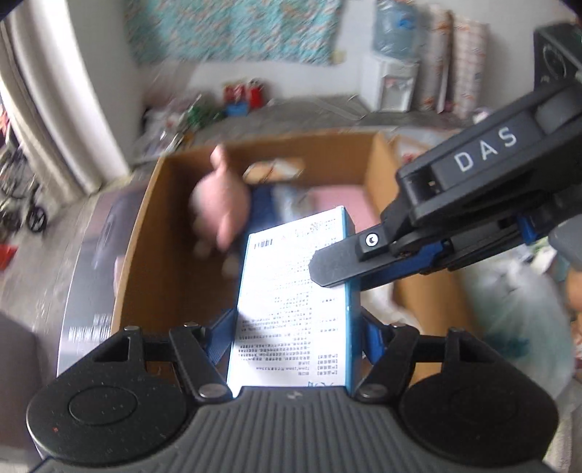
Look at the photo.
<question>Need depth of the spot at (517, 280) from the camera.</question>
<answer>186 mm</answer>
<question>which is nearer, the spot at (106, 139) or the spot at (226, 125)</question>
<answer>the spot at (106, 139)</answer>
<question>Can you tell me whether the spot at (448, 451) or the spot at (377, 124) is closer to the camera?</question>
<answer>the spot at (448, 451)</answer>
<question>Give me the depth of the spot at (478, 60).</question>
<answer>1157 mm</answer>
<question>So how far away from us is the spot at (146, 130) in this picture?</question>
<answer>1284 mm</answer>
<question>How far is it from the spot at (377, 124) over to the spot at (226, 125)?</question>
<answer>858 mm</answer>
